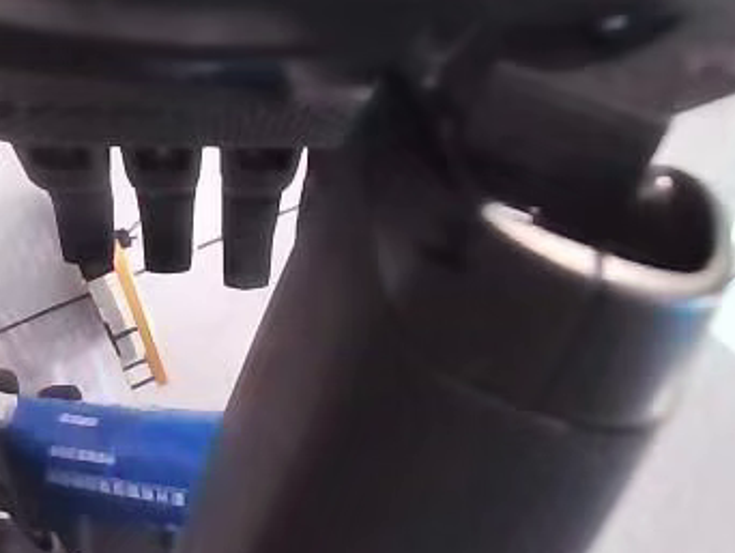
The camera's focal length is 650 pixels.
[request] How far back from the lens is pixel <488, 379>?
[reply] Approx. 5.8 centimetres
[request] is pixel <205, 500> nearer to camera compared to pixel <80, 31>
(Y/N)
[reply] N
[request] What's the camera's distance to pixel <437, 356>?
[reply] Approx. 5.8 centimetres
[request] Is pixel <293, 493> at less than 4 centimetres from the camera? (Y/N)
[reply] N
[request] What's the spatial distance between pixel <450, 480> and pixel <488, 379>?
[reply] Approx. 1.1 centimetres
